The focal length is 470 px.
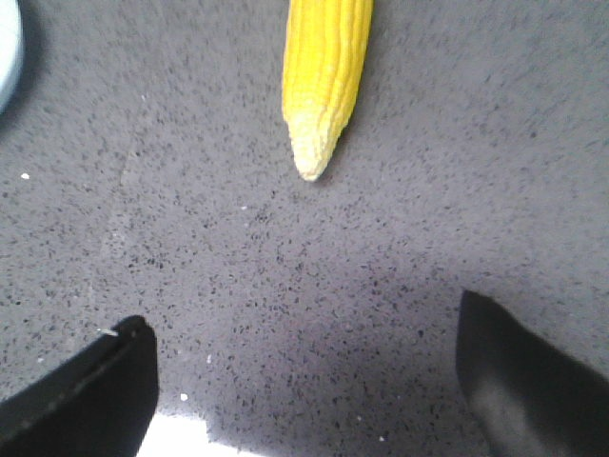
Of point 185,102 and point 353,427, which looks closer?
point 353,427

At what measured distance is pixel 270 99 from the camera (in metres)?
0.289

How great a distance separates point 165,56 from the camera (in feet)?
0.980

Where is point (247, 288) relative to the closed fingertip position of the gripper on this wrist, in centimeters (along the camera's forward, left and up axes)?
(13.3, 3.2, -0.6)

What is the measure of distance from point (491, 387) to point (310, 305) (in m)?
0.151

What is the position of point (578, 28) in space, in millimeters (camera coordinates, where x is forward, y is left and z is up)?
(309, -181, 124)

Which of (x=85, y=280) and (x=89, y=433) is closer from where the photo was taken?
(x=89, y=433)

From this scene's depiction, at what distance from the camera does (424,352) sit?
24.0cm

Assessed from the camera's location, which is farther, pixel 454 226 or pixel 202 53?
pixel 202 53

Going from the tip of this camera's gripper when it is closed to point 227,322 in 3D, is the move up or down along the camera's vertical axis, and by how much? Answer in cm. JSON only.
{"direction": "down", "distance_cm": 2.3}

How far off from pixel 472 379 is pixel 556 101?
23.9 cm

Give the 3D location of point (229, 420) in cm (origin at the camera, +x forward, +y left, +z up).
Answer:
(22.9, 3.5, -9.8)

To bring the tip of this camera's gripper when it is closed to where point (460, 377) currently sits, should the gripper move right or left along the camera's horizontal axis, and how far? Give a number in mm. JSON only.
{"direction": "right", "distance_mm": 37}

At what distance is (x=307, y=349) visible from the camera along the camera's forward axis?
9.43 inches

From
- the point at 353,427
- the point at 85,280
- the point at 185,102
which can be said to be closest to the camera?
the point at 353,427

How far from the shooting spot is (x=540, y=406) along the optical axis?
0.082 m

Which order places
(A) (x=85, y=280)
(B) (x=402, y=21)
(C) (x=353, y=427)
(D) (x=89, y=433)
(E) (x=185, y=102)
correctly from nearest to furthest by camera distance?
(D) (x=89, y=433) → (C) (x=353, y=427) → (A) (x=85, y=280) → (E) (x=185, y=102) → (B) (x=402, y=21)

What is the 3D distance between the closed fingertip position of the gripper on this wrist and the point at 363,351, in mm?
131

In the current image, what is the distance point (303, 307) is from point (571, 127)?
194mm

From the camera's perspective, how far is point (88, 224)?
261 millimetres

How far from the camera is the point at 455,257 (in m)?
0.256

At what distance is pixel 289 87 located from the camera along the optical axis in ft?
0.826

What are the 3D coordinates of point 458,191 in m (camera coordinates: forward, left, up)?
(0.269, -0.090, 0.015)

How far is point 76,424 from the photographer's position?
0.261 ft

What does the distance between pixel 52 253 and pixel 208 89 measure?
0.130 m

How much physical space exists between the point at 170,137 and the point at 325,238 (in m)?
0.111

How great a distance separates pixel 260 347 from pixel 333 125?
122 millimetres
